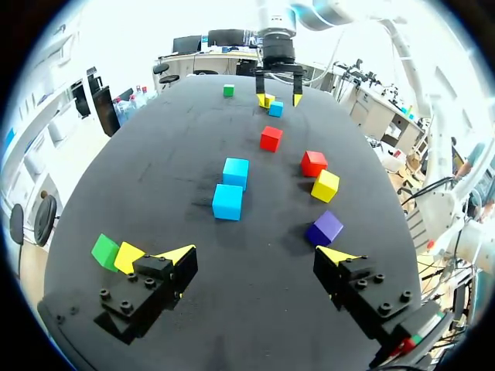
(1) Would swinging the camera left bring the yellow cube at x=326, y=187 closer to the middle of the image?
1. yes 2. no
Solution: 2
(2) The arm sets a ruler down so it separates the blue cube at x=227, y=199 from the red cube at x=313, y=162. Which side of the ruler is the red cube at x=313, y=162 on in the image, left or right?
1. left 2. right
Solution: 2
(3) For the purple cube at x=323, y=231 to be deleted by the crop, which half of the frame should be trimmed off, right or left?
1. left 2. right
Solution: 2
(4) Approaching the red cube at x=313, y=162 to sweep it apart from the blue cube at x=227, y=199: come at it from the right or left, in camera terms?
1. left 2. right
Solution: 1
